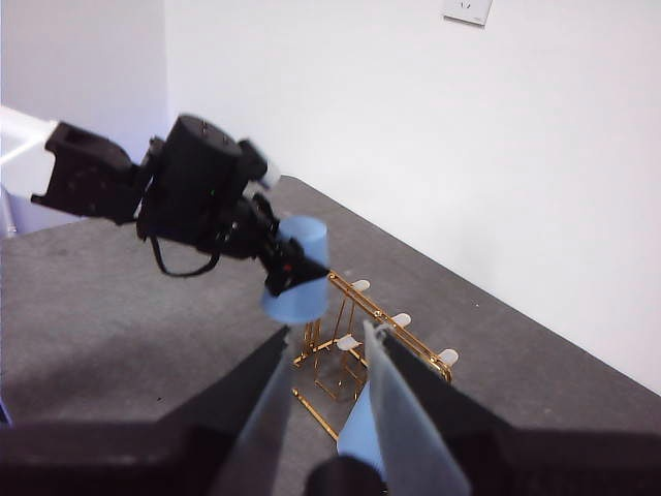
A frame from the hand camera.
Prompt: After going 40cm forward, am I still short of the pale blue ribbed cup @ column 302, row 304? True or false?
Response: False.

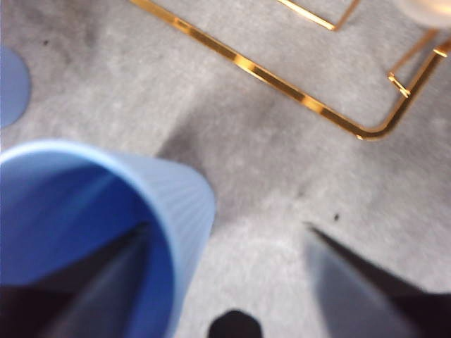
Prompt: After going 5cm forward, am I still short of the pale blue ribbed plastic cup @ column 72, row 196? True or false?
Response: False.

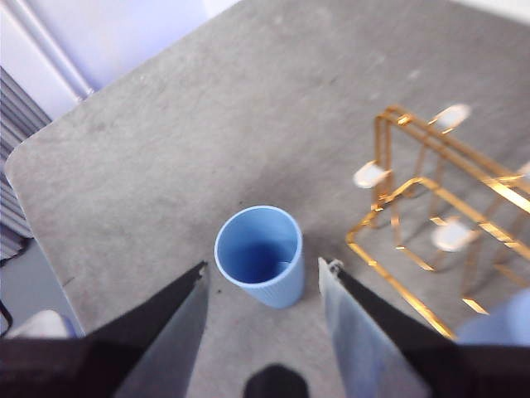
Prompt: After going 10cm forward, am I still short of the blue cup? True or false?
Response: True.

